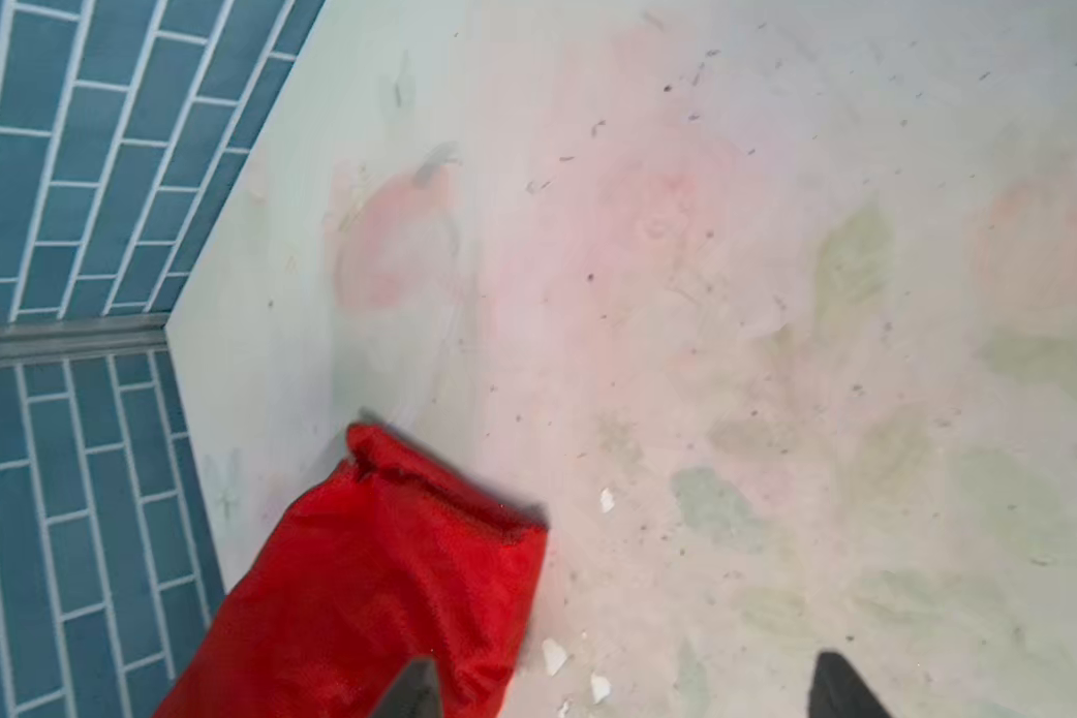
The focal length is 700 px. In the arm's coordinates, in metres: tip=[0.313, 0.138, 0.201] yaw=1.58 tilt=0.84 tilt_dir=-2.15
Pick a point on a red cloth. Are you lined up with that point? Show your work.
Red cloth: at (394, 571)
Spot straight below the gripper: (997, 432)
Gap right in the image: about -0.332 m
Gap up in the image: about -0.133 m
Image right, in the arm's axes = (cos(yaw), sin(yaw)) = (cos(1.58), sin(1.58)) = (-0.009, 1.000)
Image up, in the arm's axes = (-sin(yaw), cos(yaw)) = (-1.000, -0.009)
Move = gap right * image right + gap up * image up = -0.332 * (-0.009, 1.000) + (-0.133) * (-1.000, -0.009) = (0.136, -0.331) m
Goal = tip + move = (0.313, 0.138) + (0.136, -0.331) = (0.449, -0.193) m
Distance to move = sqrt(0.136^2 + (-0.331)^2) = 0.358 m
Lined up (within 0.02 m)? 0.358 >= 0.02, so no
